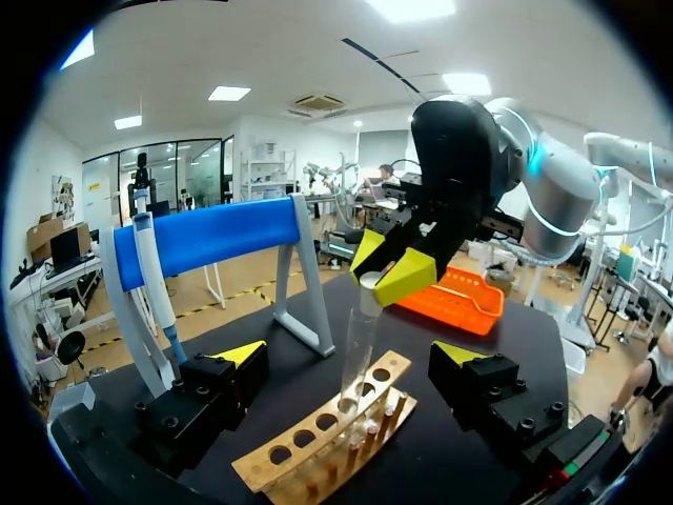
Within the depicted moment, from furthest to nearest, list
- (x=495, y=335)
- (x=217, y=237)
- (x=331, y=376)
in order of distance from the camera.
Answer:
1. (x=495, y=335)
2. (x=331, y=376)
3. (x=217, y=237)

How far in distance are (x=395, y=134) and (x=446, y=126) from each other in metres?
6.180

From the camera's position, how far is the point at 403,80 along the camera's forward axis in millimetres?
2309

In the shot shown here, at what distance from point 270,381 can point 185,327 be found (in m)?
1.673

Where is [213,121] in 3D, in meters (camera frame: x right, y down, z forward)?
(-3.027, -3.214, 3.660)

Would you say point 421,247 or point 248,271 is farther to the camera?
point 248,271

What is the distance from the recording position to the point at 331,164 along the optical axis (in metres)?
5.787

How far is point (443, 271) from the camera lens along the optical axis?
139mm

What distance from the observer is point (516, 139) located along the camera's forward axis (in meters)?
0.155

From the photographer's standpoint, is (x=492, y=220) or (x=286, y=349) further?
(x=286, y=349)

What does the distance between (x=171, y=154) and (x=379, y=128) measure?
5.384m

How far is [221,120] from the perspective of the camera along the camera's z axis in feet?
12.166

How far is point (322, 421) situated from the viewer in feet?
0.819

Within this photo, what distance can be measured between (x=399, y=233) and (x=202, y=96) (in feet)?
13.600

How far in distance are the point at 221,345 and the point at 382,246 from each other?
38.6cm

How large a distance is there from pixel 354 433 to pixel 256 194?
15.554 ft

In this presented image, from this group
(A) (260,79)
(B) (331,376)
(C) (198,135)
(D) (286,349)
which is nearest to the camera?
(B) (331,376)

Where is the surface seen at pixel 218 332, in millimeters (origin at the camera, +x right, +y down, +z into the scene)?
(-272, 149, 400)

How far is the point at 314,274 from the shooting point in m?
0.348

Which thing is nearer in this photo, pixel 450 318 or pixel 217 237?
pixel 217 237

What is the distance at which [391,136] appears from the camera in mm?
5265

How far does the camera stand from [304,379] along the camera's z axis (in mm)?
323

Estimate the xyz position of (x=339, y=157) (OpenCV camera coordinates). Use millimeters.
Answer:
(-219, -3014, 5906)
